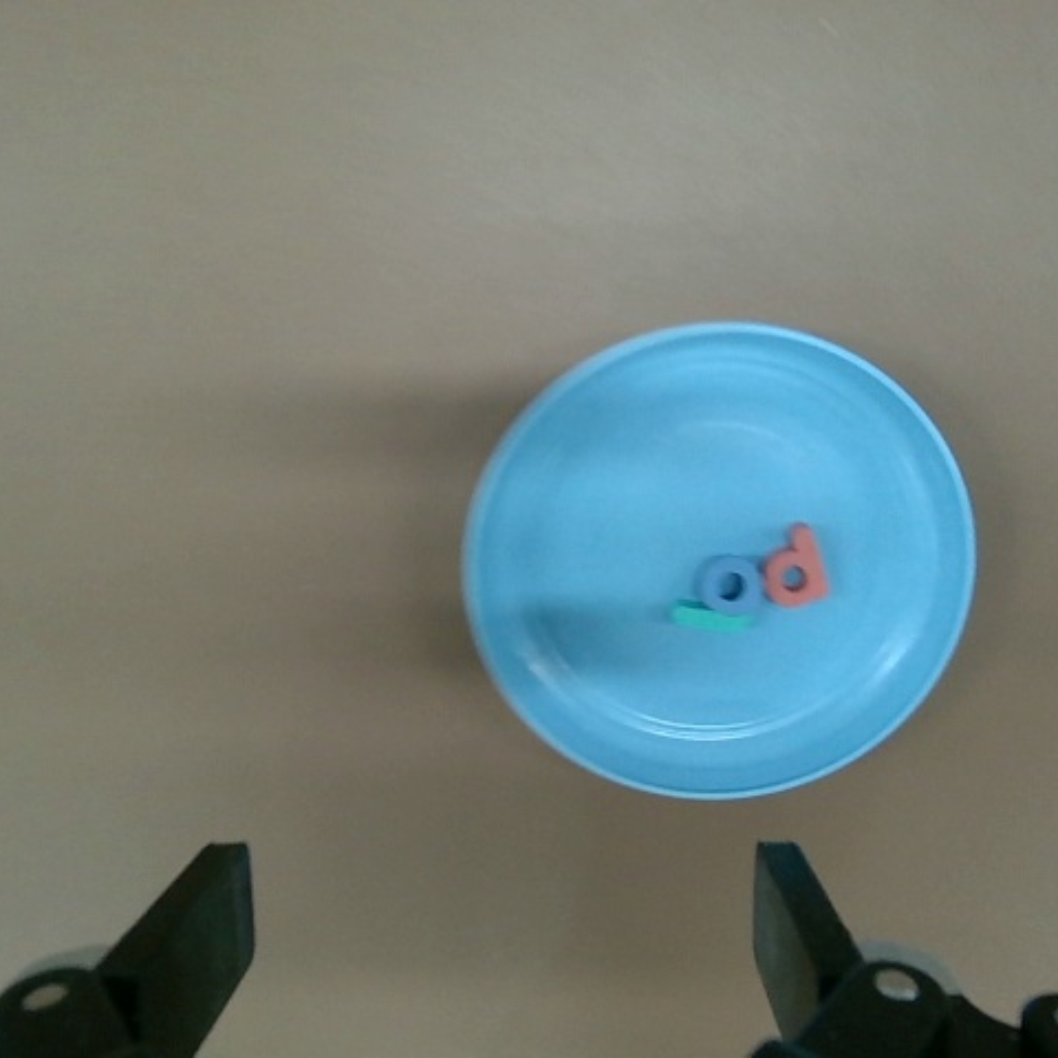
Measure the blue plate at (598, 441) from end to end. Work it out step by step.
True size: about 20.1 cm
Endpoints: (461, 562), (975, 562)
Size in pixels = 975 - 461 = 514 px
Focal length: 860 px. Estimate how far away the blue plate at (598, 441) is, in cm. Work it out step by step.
Distance from the camera = focal length * true size / size in pixels = 860 * 20.1 / 514 = 33.6 cm
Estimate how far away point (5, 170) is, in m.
0.334
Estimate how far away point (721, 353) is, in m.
0.325
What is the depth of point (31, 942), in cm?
44.0
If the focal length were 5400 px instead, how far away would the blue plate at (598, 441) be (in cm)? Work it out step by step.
Distance from the camera = focal length * true size / size in pixels = 5400 * 20.1 / 514 = 211.2 cm
